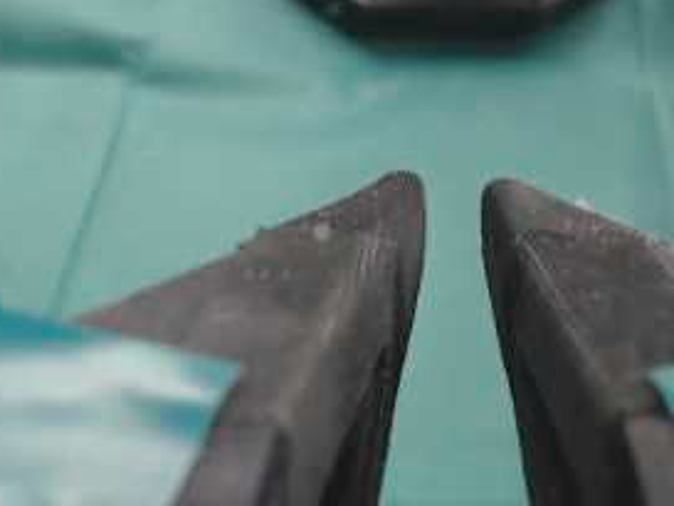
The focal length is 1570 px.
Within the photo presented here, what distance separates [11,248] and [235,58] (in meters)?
0.165

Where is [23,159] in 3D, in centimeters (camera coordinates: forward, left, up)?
(64.7, 12.8, 3.8)

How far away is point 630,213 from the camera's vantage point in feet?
2.034

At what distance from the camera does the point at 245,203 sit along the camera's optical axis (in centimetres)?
63.1

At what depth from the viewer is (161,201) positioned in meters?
0.633

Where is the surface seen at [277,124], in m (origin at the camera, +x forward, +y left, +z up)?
(0.679, 0.026, 0.055)

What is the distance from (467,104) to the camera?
27.13 inches

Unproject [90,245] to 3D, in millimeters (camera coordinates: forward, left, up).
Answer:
(600, 93, 3)

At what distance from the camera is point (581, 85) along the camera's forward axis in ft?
2.307

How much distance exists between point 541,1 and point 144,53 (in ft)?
0.605

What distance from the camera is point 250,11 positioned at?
74.7 cm

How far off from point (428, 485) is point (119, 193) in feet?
0.645

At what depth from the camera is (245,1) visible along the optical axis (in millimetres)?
756

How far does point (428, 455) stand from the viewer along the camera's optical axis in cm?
51.6

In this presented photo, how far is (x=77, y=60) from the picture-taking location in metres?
0.708

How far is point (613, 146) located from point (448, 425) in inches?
7.48
